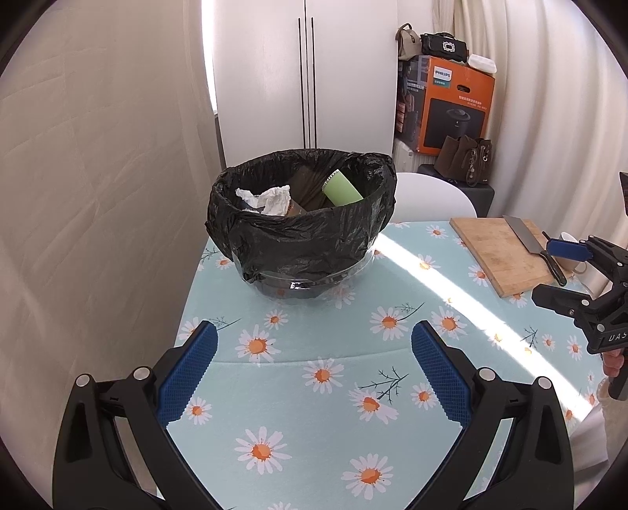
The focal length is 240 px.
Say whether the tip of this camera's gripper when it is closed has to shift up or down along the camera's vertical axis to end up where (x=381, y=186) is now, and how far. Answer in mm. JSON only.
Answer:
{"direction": "up", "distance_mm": 119}

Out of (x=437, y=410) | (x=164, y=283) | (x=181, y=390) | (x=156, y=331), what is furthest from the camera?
(x=164, y=283)

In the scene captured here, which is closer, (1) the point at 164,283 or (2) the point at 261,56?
(1) the point at 164,283

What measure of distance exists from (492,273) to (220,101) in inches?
54.15

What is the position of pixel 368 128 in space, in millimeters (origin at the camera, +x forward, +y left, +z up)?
(1214, -316, 719)

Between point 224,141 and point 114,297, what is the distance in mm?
1091

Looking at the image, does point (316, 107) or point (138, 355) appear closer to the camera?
point (138, 355)

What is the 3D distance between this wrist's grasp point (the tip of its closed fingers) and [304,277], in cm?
14.6

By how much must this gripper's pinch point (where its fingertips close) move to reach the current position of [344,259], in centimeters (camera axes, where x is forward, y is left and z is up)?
(13.9, -3.6, 2.9)

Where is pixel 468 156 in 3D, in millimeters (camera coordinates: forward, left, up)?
(873, -708, 450)

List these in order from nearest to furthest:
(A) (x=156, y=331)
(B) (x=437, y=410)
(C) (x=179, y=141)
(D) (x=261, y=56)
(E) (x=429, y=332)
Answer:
1. (E) (x=429, y=332)
2. (B) (x=437, y=410)
3. (A) (x=156, y=331)
4. (C) (x=179, y=141)
5. (D) (x=261, y=56)

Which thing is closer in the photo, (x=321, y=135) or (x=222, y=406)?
(x=222, y=406)

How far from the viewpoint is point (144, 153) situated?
51.0 cm

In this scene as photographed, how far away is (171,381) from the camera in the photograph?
0.064m

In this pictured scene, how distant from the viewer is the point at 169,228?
679 mm

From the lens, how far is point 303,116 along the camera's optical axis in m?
1.151

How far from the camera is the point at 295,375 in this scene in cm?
29.4

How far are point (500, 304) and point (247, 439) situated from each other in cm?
47.5

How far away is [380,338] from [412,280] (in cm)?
13.8

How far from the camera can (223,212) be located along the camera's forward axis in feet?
0.892

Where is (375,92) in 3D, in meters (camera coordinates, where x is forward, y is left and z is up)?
(1.071, -0.342, 0.889)

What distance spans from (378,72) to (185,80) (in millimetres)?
959

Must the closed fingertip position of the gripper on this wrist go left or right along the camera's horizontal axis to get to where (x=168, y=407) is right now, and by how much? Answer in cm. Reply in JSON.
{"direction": "left", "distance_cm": 4.9}

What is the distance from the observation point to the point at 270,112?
1.117 m

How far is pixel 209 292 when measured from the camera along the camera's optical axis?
0.405m

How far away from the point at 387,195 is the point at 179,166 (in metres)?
0.759

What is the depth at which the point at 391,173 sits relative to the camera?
32.8 cm
